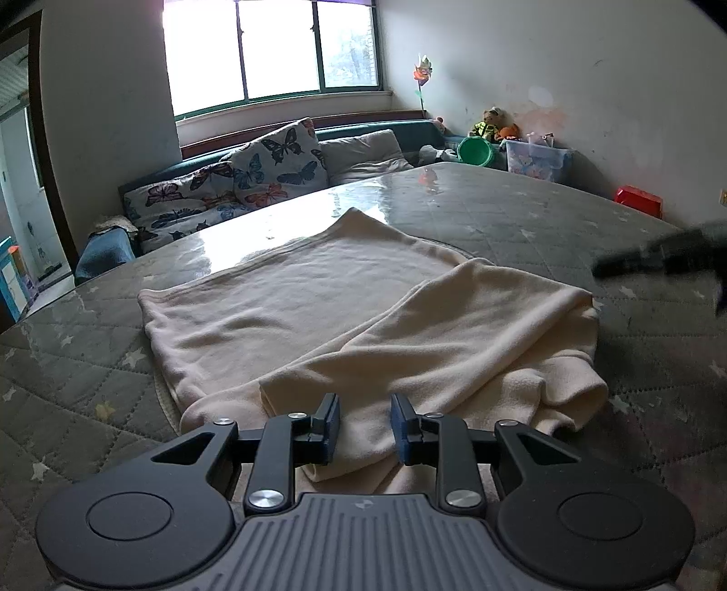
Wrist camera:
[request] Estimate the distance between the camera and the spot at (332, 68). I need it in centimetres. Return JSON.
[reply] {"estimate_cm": 243.0}
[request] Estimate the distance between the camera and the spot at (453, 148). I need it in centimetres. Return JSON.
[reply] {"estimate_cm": 227.2}
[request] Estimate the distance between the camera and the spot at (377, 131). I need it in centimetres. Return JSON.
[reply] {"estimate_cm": 210.4}
